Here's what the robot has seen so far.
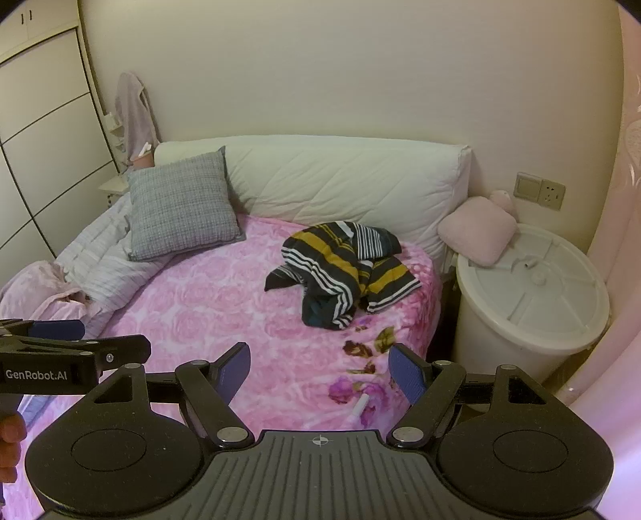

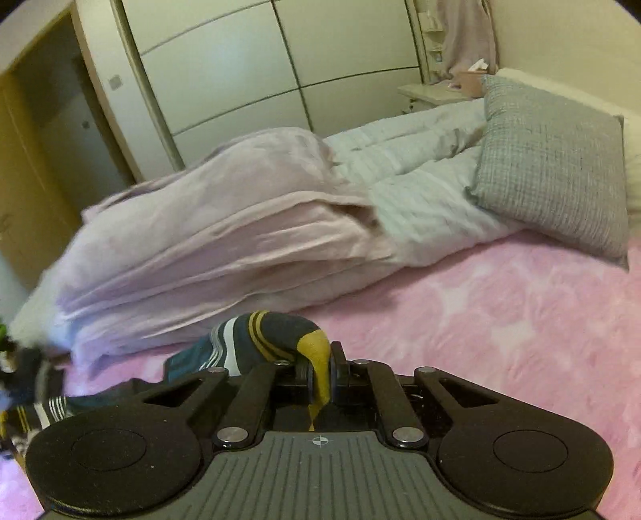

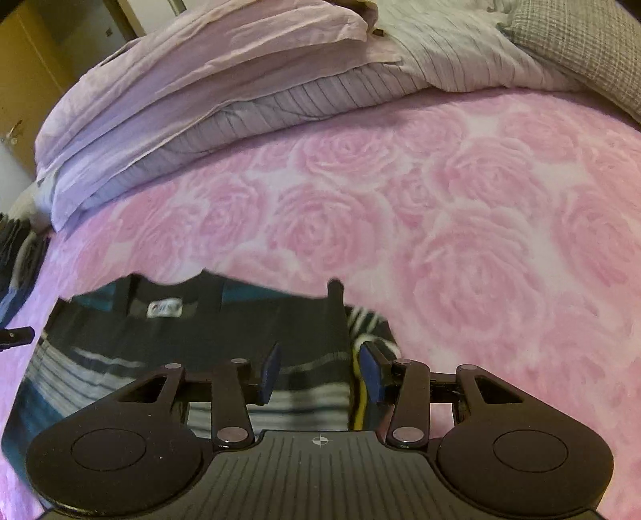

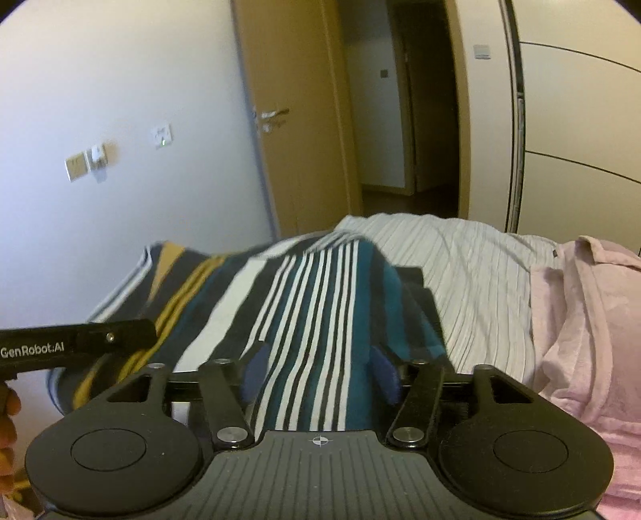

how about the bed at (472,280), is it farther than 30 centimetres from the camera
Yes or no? yes
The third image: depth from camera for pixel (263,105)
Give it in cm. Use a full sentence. The camera sees pixel (263,105) at a depth of 36.1 centimetres.
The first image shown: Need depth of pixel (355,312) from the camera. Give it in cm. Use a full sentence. The range from the camera to pixel (355,312) is 66.9 centimetres.
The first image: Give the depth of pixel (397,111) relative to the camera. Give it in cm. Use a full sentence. The distance between the lens and pixel (397,111) is 68.1 centimetres.
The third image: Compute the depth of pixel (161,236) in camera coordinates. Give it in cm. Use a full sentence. The distance between the lens and pixel (161,236) is 37.2 centimetres.
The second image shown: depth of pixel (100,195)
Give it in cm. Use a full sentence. The depth at pixel (100,195) is 216.2 centimetres.
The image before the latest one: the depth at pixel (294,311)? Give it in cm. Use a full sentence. Relative to the camera, pixel (294,311) sits at a depth of 23.2 centimetres.
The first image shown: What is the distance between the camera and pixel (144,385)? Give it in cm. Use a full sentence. Along the camera's viewing axis, pixel (144,385) is 7.2 centimetres out.
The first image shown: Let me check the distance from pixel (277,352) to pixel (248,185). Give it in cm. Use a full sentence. Pixel (277,352) and pixel (248,185) sit about 61.6 centimetres from each other.
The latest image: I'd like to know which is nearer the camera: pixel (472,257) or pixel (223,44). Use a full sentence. Checking pixel (472,257) against pixel (223,44), the one with less depth is pixel (472,257).
